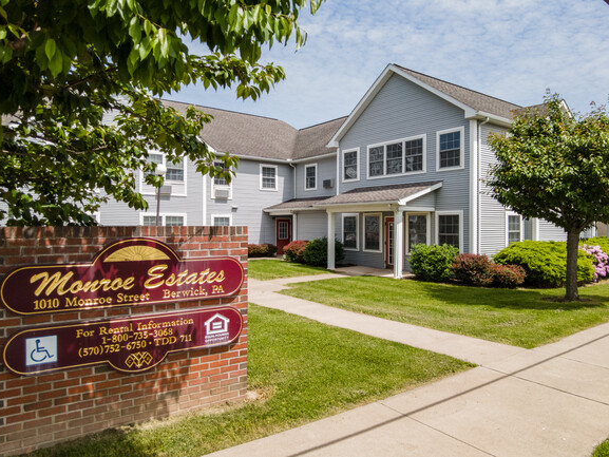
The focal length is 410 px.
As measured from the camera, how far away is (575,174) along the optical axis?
33.0ft

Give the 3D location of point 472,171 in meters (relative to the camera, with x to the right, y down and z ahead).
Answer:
(6.19, -2.10, 14.97)

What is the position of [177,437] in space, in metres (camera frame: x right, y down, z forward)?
(-1.25, 2.07, 4.05)

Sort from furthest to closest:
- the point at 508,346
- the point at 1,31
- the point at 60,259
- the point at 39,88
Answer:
the point at 508,346
the point at 60,259
the point at 39,88
the point at 1,31

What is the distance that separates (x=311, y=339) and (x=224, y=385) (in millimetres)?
2746

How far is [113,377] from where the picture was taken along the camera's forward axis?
418 centimetres

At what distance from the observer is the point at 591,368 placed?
597 cm

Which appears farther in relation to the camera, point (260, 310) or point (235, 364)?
point (260, 310)

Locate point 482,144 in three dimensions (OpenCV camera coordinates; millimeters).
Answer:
(6712, -3175, 15256)

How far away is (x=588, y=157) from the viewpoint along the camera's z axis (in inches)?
404

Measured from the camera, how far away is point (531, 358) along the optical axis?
6444 millimetres

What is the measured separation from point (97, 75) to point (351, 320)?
6788 mm

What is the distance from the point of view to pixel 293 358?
638 centimetres

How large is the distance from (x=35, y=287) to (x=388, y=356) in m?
4.88

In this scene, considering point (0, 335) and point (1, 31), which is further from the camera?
point (0, 335)

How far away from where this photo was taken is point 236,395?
492 centimetres

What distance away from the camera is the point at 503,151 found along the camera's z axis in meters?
11.2

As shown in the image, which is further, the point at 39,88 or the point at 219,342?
the point at 219,342

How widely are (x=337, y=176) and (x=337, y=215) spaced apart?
203 centimetres

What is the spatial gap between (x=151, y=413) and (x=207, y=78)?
3.84 meters

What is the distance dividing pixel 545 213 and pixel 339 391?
907 centimetres

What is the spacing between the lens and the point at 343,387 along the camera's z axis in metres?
5.25

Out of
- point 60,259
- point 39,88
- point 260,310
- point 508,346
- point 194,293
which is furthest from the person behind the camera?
point 260,310
